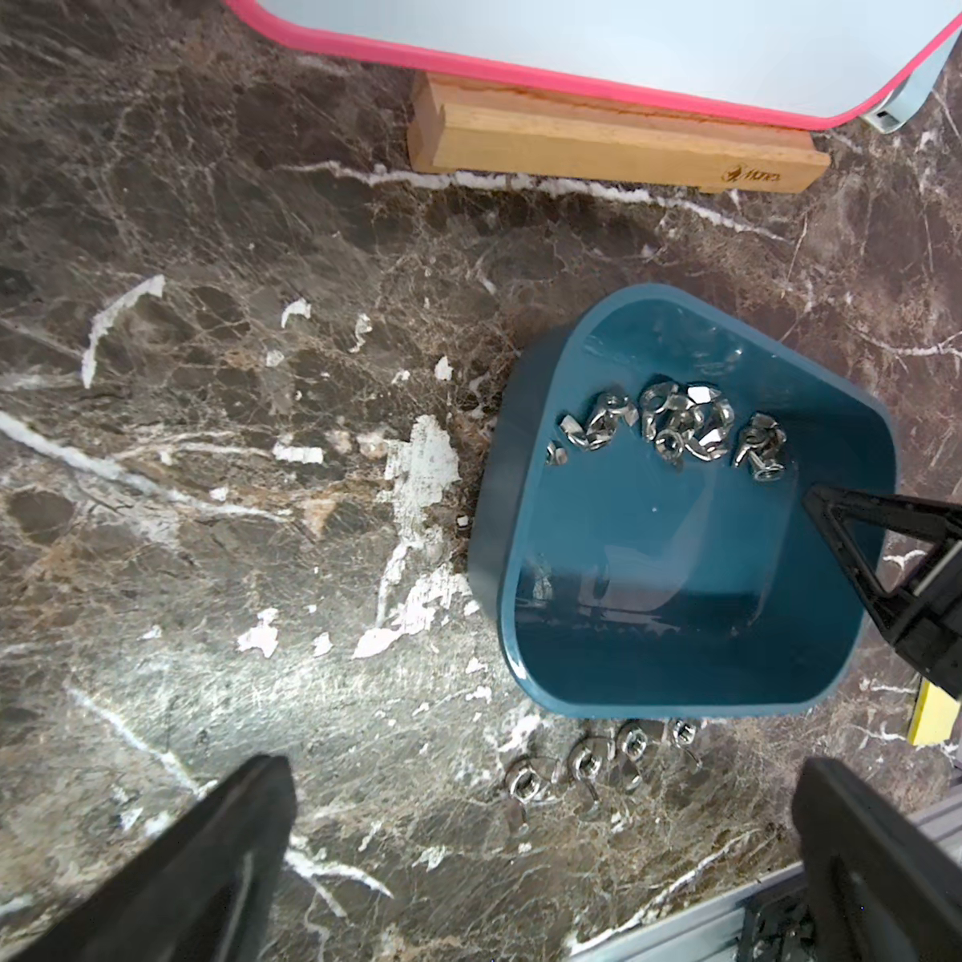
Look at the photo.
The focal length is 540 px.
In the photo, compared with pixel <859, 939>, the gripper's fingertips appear higher.
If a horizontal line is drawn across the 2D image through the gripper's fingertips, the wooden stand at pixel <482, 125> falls above it.
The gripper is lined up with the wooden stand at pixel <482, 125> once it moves 1.9 cm left and 10.5 cm up.
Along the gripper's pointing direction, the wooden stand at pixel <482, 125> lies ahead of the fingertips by 13.5 cm.
